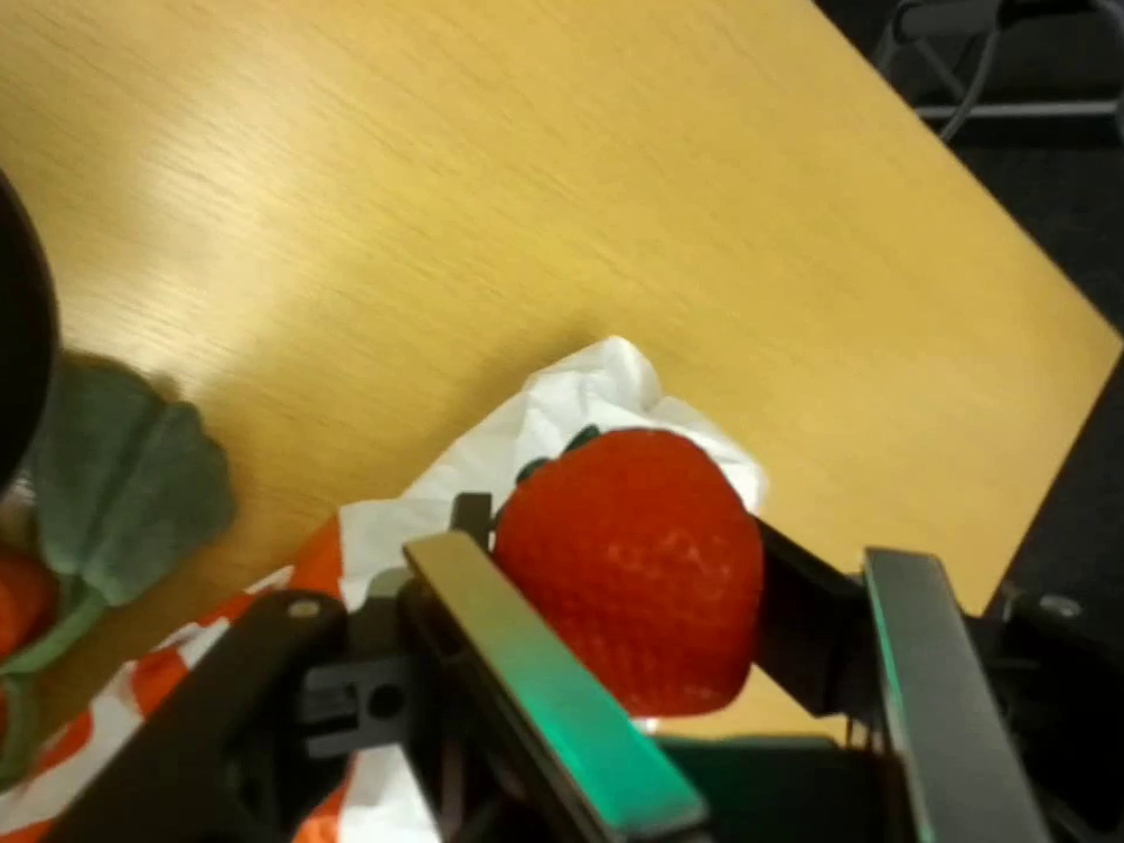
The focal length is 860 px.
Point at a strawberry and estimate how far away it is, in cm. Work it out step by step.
Position in the image: (630, 548)
Opposite edges: (557, 458), (745, 676)
Span in pixels = sqrt((745 - 557)**2 + (676 - 458)**2) = 288 px
Physical span ~ 4.5 cm
Depth = focal length * physical span / span in pixels = 860 * 4.5 / 288 = 13.4 cm
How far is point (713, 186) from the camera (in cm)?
44.2
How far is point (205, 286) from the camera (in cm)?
34.7
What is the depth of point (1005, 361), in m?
0.599
